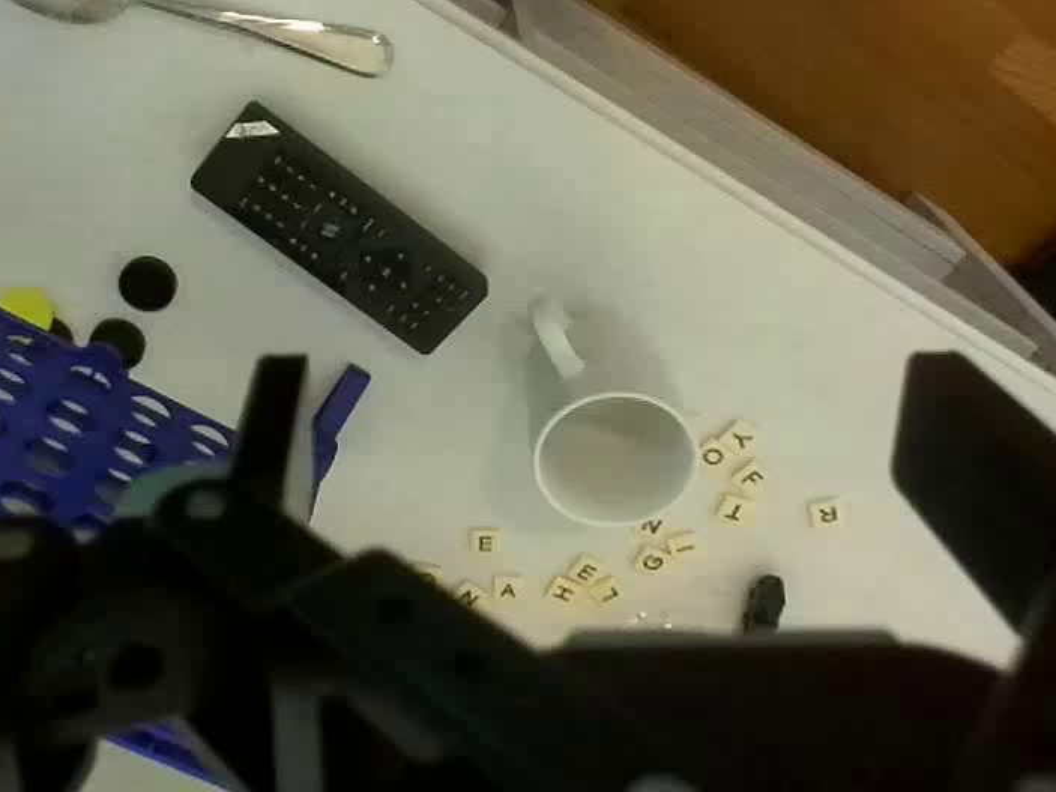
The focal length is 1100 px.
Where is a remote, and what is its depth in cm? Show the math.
Position in the image: (340, 227)
Opposite edges: (218, 139), (460, 324)
Size in the image = √((460 − 218)² + (324 − 139)²) = 305 px
Real size ≈ 16.1 cm
Distance = focal length × real size ÷ size in the image = 1100 × 16.1 ÷ 305 = 58.1 cm
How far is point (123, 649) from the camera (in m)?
0.111
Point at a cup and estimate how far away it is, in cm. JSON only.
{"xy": [606, 432], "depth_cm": 58.9}
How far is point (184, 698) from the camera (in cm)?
11.5
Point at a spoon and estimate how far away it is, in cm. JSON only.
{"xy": [214, 14], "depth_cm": 54.3}
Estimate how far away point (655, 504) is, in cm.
55.8
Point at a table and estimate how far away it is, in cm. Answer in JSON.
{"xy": [829, 310], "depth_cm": 61.0}
